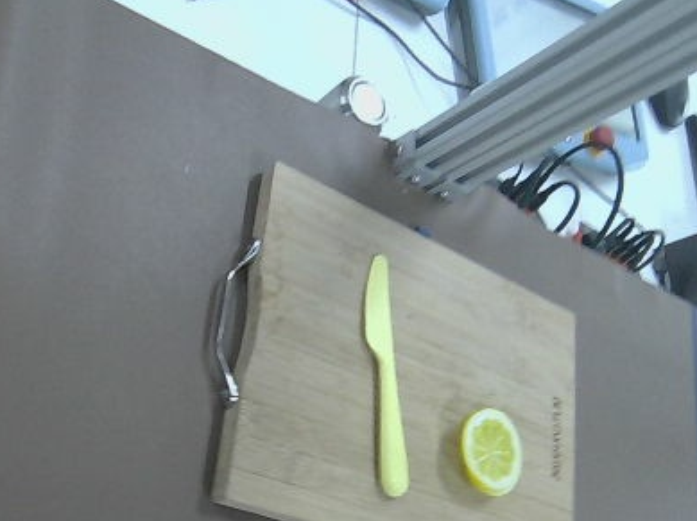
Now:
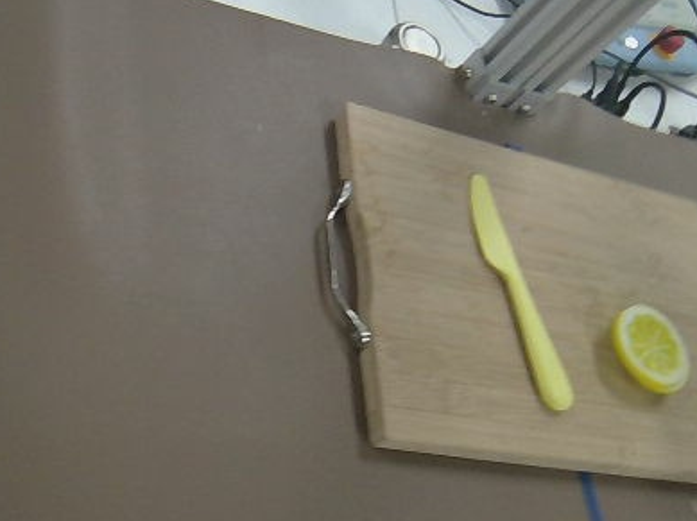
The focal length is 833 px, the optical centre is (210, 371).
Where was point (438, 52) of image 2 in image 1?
[380, 115]
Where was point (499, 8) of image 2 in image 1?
[454, 75]
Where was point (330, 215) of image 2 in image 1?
[232, 272]
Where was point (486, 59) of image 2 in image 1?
[418, 143]
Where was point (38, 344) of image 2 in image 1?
out of view
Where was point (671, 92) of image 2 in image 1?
[585, 192]
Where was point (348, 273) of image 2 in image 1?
[235, 331]
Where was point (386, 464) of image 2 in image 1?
[220, 519]
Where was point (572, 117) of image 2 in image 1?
[485, 210]
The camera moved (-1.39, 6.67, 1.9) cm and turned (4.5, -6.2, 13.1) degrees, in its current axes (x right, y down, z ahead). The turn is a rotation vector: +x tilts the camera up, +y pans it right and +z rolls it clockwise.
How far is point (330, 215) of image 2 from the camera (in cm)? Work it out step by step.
In image 1: (232, 272)
Lens distortion: small
With the camera's turn undone = (232, 272) rotated by (-4.5, 6.2, -13.1) degrees = (306, 324)
Shift in y = 324 - 215 = 109 px
Pixels from centre = 324 - 371 = -47 px
Depth = (focal length · move down - pixels from centre · move ahead) / shift = (833 · 6.67 - (-47) · 1.9) / 109 = (5556.11 - (-89.3)) / 109 = 5645.41 / 109 = 51.8 cm
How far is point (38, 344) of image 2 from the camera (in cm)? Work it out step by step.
In image 1: out of view, so can't triangulate
Depth ≈ 42.8 cm
